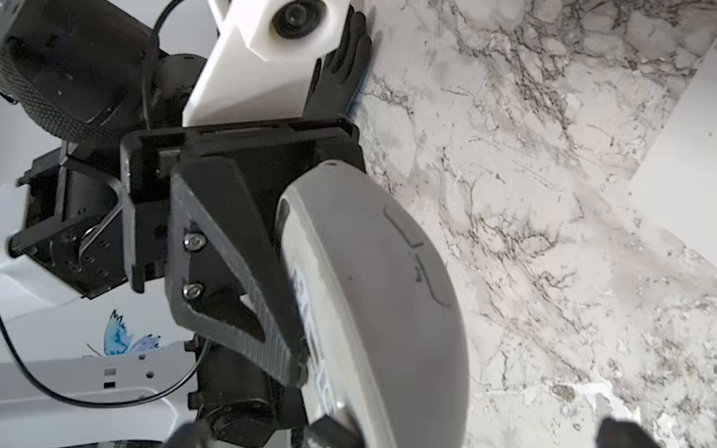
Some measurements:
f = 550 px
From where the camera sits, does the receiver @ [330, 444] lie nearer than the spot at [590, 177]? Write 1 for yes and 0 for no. 1
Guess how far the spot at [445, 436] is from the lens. Its depth is about 13.3 centimeters.
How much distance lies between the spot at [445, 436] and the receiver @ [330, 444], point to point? Straight line: 2.7 centimeters.
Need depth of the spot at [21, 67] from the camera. Estimated at 21.3 centimeters.
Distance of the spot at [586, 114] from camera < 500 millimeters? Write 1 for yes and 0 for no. 1
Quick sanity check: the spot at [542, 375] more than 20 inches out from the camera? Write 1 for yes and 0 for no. 0
